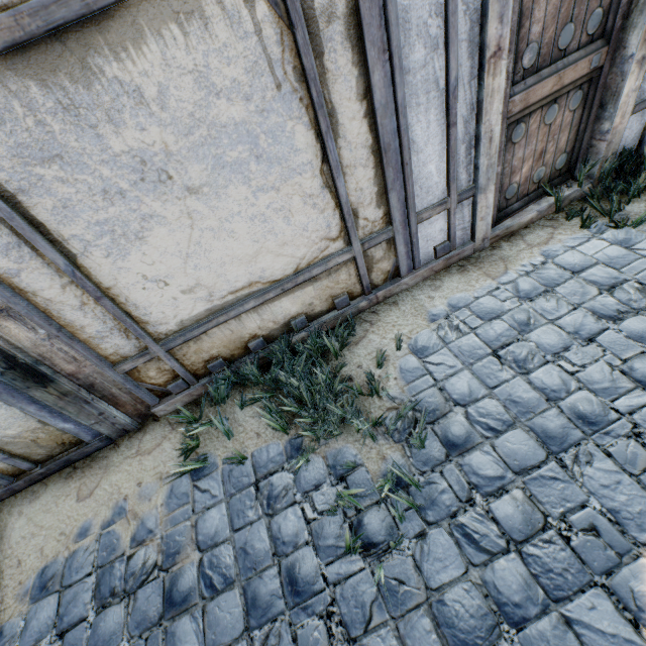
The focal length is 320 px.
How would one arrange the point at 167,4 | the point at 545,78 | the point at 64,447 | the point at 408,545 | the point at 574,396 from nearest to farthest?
the point at 167,4 → the point at 408,545 → the point at 574,396 → the point at 545,78 → the point at 64,447

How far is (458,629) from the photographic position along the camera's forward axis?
1.56 m

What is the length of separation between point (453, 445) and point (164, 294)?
223cm

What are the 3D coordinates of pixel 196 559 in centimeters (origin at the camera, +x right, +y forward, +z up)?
(-82, 210, -154)

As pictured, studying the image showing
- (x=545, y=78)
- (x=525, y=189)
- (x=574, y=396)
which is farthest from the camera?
(x=525, y=189)

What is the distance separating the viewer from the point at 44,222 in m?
1.79

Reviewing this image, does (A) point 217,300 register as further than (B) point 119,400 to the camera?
No

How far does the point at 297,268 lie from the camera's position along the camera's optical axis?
2.59m

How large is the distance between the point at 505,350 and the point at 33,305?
3.23 metres

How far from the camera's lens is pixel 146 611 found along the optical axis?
1.99 metres

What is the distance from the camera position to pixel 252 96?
5.86ft

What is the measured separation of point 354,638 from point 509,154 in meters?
3.51

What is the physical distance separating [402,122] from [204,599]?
324cm

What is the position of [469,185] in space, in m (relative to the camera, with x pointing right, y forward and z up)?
(1.23, 2.71, 1.16)

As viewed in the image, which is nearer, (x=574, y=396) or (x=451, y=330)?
(x=574, y=396)

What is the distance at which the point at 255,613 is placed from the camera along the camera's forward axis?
1.83 m

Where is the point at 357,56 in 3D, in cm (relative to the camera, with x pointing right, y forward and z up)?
(20, 185, 153)

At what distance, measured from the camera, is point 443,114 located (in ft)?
7.39

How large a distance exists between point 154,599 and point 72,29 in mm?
3060

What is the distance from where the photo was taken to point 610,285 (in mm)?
2531

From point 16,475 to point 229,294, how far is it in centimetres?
248

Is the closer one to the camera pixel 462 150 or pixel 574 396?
pixel 574 396

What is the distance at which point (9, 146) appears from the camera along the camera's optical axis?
155 cm
